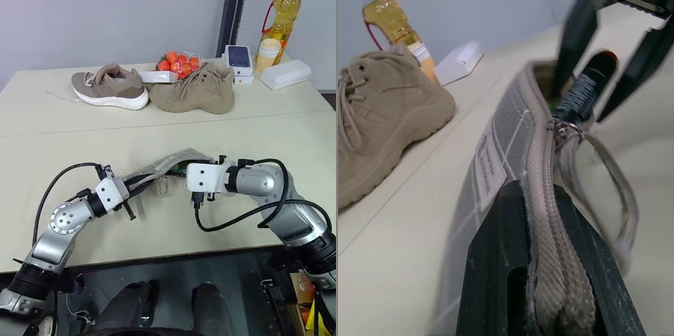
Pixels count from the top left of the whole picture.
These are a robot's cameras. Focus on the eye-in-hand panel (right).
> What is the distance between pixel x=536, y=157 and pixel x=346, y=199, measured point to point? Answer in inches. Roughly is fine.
Approximately 12in
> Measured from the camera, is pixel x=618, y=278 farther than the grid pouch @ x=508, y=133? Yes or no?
No
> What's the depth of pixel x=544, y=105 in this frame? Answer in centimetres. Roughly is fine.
Approximately 11cm
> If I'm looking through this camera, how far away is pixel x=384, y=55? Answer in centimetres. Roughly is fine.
Approximately 35cm
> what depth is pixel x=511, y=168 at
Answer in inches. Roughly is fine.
Approximately 4in
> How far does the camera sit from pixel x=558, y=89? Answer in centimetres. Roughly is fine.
Approximately 17cm
